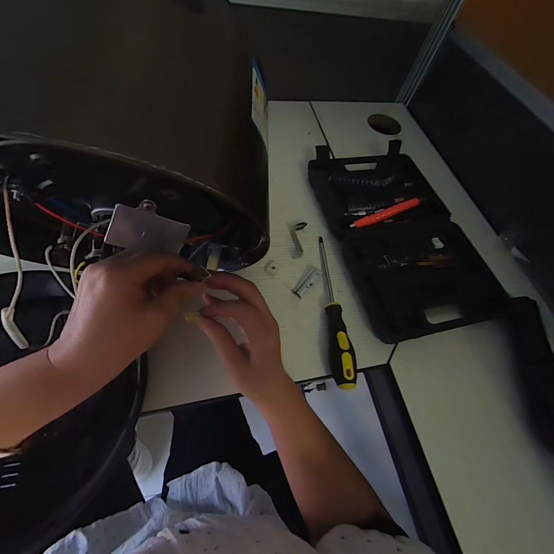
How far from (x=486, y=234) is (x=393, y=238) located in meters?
0.20

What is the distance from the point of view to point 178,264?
22.0 centimetres

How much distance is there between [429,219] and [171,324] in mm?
424

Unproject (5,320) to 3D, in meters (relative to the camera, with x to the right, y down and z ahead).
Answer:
(-0.205, 0.033, 0.197)

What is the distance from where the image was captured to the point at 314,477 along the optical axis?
0.28 m

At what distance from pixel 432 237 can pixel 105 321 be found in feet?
1.52

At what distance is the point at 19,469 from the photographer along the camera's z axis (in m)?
0.24

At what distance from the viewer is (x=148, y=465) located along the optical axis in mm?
817

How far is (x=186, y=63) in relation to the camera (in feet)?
0.66

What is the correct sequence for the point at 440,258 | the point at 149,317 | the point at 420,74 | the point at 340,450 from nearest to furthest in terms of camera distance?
the point at 149,317
the point at 340,450
the point at 440,258
the point at 420,74

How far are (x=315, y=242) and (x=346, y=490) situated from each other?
32.2cm

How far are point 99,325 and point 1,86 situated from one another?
150 millimetres

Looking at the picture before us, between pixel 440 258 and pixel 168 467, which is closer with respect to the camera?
pixel 440 258

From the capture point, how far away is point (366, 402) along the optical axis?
475mm

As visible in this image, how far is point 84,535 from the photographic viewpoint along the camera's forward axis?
0.36 meters

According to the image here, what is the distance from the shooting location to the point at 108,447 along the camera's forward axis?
0.27 m

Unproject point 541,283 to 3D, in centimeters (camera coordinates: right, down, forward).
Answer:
(41.1, 0.9, 40.7)

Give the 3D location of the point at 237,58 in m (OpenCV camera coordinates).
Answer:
(-0.031, -0.173, 0.207)

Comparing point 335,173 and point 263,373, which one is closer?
point 263,373

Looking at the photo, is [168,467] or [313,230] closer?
[313,230]

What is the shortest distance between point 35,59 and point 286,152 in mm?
383

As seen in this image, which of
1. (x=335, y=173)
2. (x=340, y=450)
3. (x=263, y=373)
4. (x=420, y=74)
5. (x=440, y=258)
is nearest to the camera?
(x=263, y=373)

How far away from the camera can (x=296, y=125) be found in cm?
55.9
